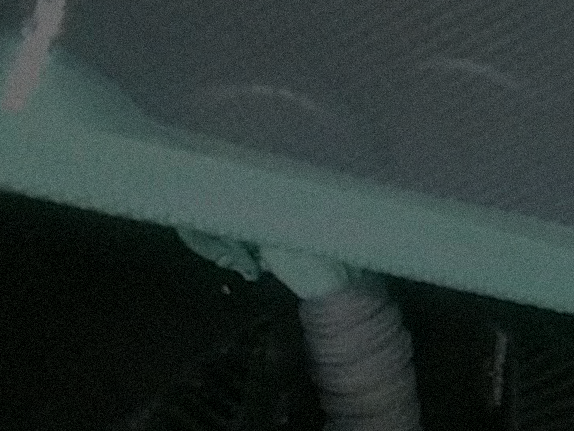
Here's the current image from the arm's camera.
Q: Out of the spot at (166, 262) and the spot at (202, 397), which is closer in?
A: The spot at (202, 397) is the nearer one.
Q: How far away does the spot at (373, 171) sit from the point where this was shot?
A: Around 14.3 cm.
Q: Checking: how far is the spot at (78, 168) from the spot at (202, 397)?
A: 4.2 cm
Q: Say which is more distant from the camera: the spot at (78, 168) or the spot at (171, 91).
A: The spot at (171, 91) is the more distant one.
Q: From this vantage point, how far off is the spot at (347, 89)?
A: 14.2 cm, roughly.
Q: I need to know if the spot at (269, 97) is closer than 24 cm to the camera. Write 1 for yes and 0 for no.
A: 1
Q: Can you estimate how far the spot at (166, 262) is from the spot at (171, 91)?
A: Approximately 3.3 cm.
